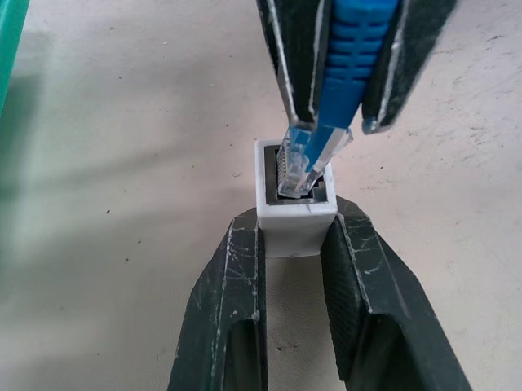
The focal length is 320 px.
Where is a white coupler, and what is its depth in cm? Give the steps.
Location: (295, 213)
Endpoints: (255, 199), (335, 196)
Size in pixels = √((335 - 255)² + (199 - 196)²) = 80 px
True size ≈ 1.9 cm
Depth = focal length × true size / size in pixels = 320 × 1.9 / 80 = 7.6 cm
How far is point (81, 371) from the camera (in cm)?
9.4
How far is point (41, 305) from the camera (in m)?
0.103
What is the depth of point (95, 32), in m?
0.162
